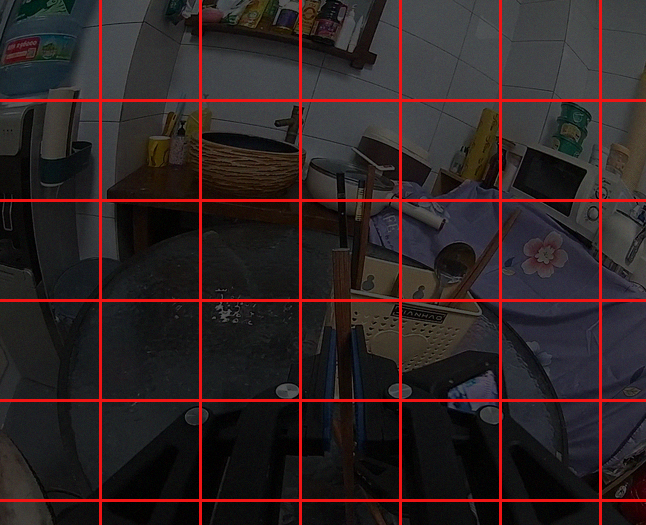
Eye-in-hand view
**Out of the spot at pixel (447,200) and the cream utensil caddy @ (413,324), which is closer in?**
cream utensil caddy @ (413,324)

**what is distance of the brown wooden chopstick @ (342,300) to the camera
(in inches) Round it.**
5

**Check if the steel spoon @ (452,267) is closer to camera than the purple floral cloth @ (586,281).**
yep

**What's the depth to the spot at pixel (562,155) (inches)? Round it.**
30

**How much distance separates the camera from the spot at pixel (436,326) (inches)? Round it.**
10

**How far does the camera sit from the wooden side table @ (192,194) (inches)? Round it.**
30

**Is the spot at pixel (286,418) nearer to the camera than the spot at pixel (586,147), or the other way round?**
spot at pixel (286,418)

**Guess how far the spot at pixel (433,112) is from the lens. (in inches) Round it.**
47

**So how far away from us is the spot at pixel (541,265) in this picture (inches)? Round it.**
29

